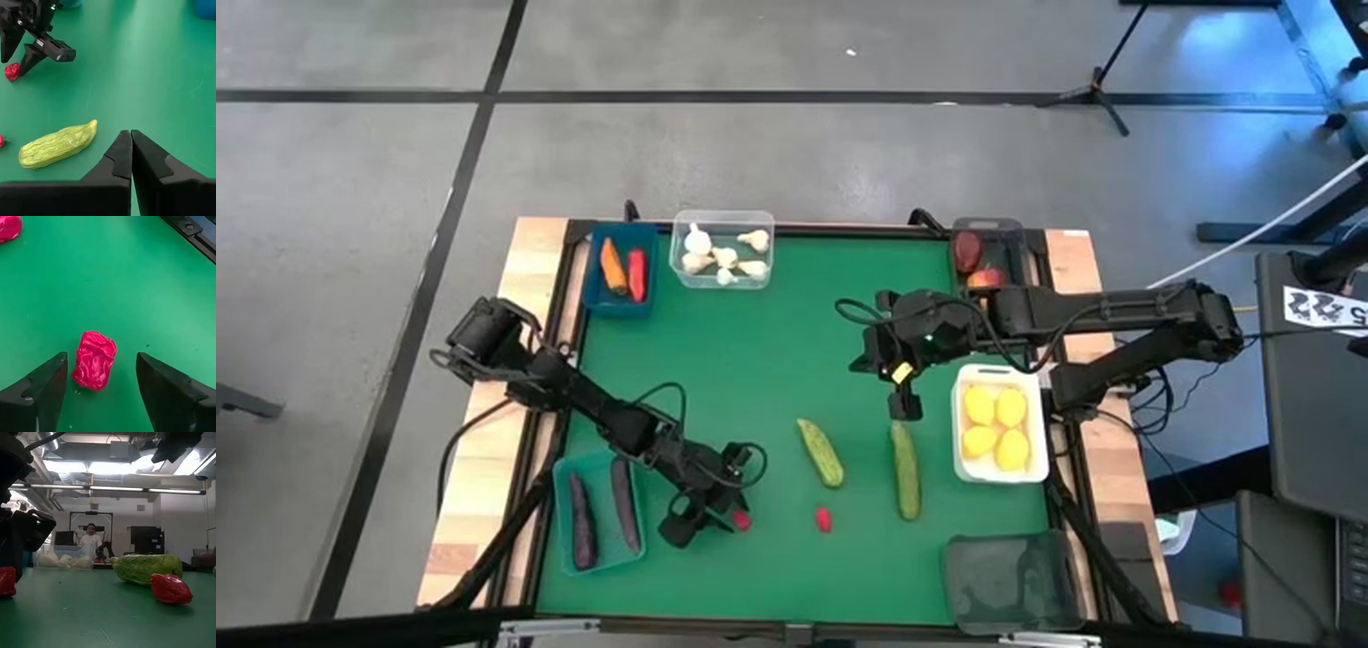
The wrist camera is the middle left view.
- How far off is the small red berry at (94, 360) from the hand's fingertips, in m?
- Roughly 0.008 meters.
